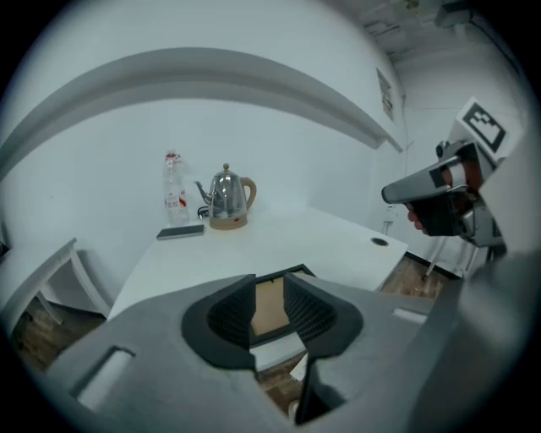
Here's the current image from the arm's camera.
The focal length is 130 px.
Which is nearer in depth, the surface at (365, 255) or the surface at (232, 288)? the surface at (232, 288)
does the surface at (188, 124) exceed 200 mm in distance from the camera yes
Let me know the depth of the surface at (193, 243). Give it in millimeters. 349 mm
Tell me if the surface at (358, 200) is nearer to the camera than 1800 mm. yes
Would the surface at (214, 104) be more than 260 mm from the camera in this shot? yes
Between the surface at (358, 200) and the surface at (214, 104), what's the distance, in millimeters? 1335 mm
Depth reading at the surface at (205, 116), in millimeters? 437 mm
